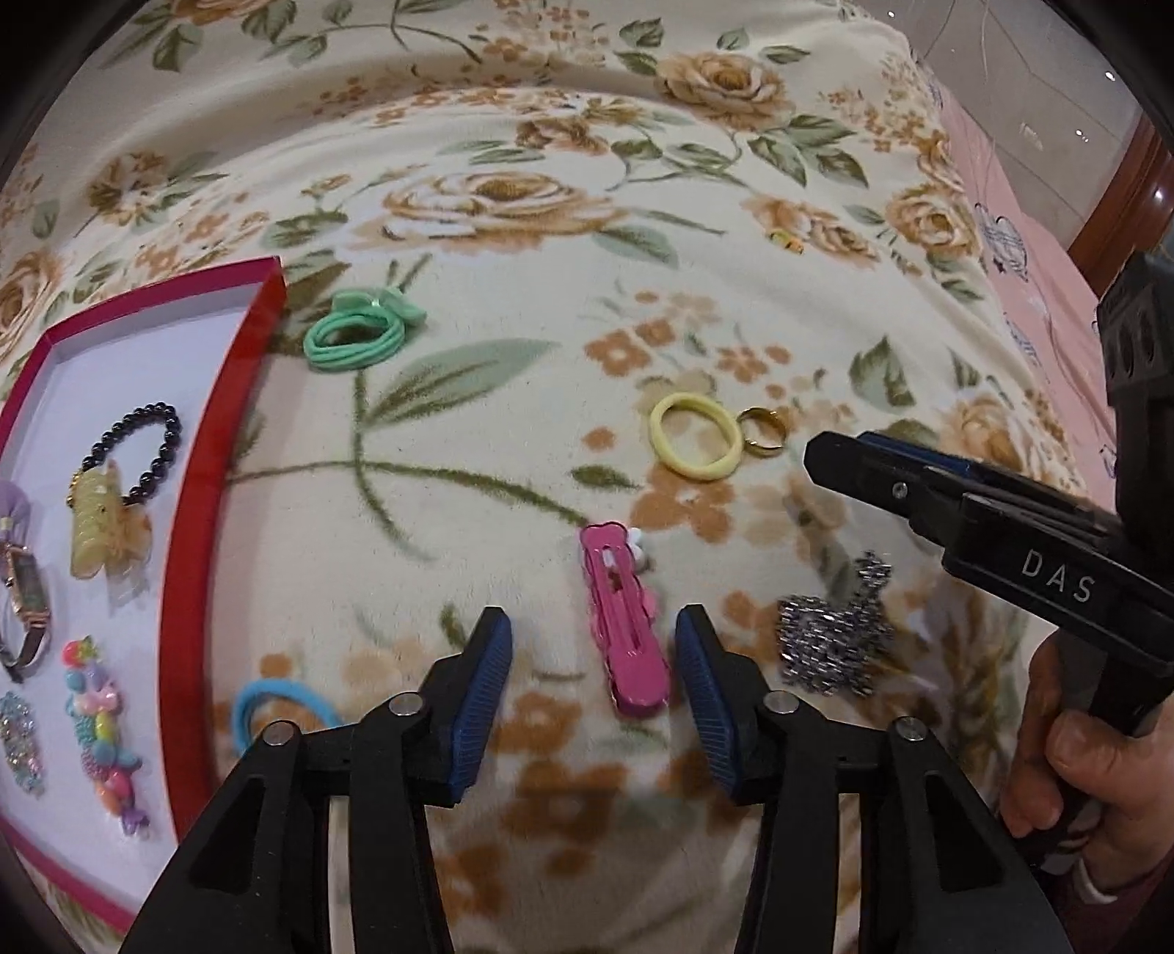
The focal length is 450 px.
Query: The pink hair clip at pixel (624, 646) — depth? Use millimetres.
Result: 117 millimetres.
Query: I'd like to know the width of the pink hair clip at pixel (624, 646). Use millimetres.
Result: 19 millimetres.
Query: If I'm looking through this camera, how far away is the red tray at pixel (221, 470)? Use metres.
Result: 0.123 metres.
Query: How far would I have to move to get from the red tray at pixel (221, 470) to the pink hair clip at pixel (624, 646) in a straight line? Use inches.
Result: 6.0 inches.
